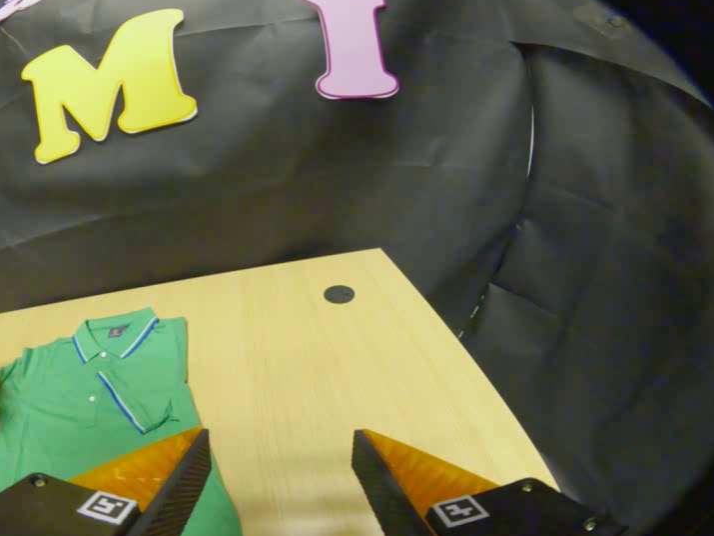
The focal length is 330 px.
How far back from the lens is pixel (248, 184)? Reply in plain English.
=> Around 54.8 centimetres.
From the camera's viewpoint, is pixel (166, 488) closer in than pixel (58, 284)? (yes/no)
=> Yes
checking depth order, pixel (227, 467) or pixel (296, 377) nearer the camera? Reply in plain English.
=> Pixel (227, 467) is closer to the camera.
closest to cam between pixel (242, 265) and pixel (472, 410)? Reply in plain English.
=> Pixel (472, 410) sits closer.
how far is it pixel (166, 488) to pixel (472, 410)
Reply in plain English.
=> Around 35.0 centimetres, point to point.
